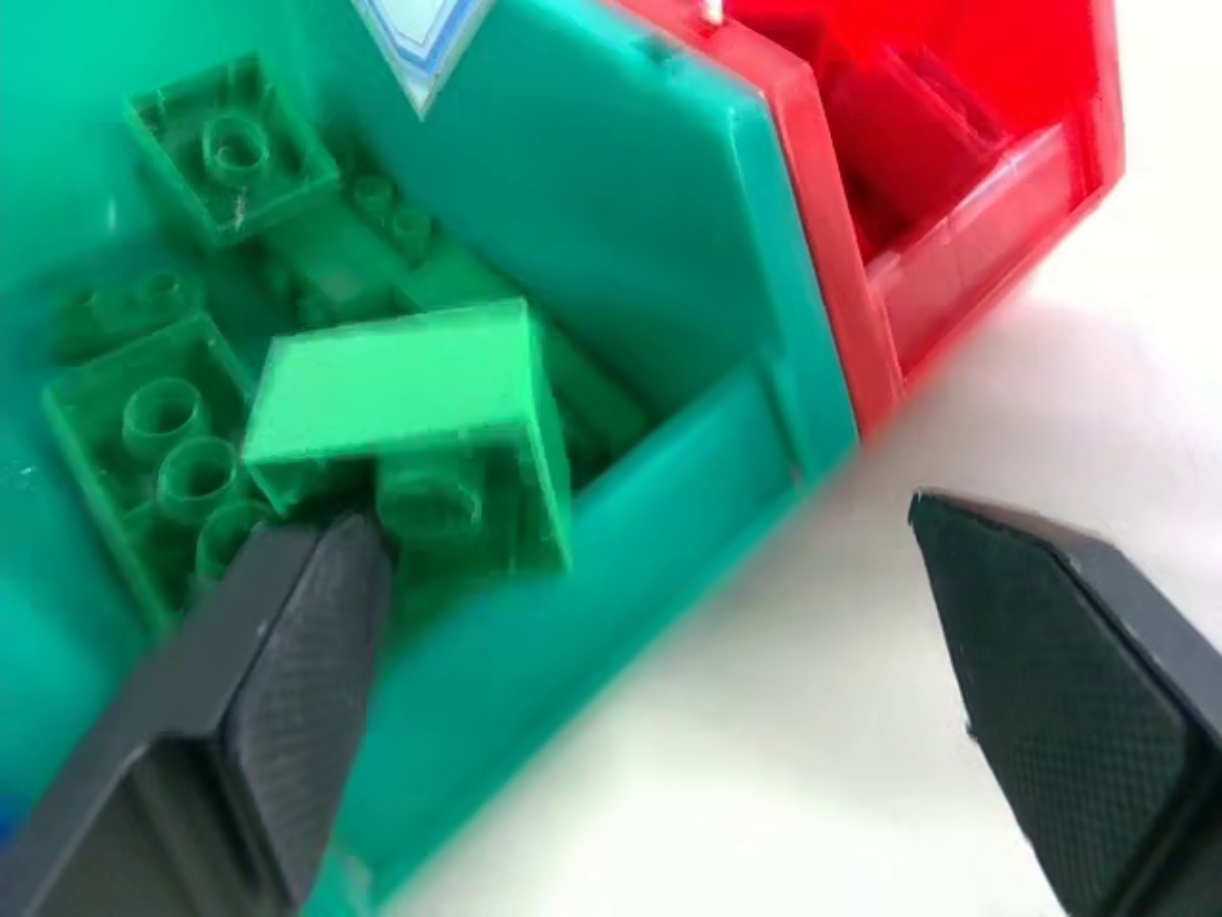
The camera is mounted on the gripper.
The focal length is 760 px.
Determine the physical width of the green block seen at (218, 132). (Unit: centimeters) 3.1
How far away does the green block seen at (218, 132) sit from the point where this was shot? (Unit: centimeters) 15.8
